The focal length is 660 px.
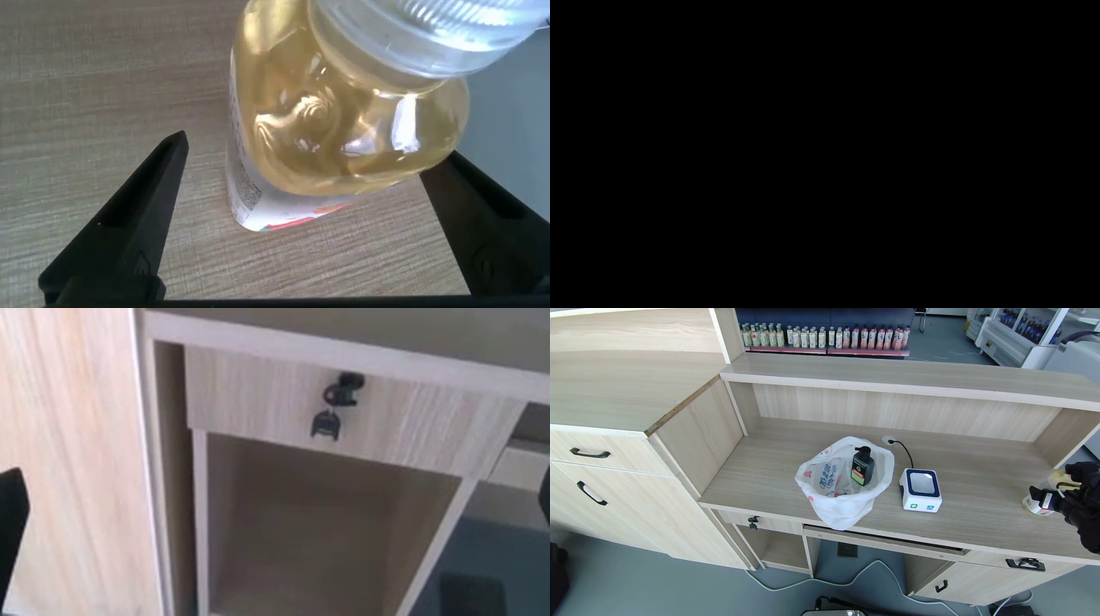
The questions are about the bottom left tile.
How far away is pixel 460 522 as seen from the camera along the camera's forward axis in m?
1.301

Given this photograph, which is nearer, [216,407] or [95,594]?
[216,407]

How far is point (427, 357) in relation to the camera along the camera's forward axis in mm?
541

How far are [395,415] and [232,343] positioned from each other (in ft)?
0.533

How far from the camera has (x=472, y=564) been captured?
1.237m

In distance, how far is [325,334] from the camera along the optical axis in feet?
1.782

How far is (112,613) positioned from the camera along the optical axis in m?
0.936

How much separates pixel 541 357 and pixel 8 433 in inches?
19.91

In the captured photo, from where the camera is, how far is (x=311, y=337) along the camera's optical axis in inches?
21.33

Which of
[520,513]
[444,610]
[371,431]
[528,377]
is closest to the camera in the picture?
[528,377]

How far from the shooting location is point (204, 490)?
0.752 m

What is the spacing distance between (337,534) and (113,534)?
1.454 feet

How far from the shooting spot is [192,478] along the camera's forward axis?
82.8 centimetres

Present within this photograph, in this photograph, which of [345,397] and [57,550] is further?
[57,550]

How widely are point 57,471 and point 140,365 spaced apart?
7.71 inches

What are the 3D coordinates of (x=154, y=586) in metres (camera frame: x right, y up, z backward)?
(-0.163, -0.168, -0.868)

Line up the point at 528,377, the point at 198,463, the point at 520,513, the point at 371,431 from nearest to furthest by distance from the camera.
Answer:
1. the point at 528,377
2. the point at 371,431
3. the point at 198,463
4. the point at 520,513

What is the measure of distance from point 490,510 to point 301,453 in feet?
1.310

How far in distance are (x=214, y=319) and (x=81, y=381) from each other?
150 mm

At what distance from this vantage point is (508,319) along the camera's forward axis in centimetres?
58.1

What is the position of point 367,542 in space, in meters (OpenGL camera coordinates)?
(0.151, -0.136, -1.111)

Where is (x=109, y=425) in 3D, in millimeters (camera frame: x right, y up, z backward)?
(-164, 35, -647)

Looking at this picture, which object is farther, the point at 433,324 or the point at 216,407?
the point at 216,407
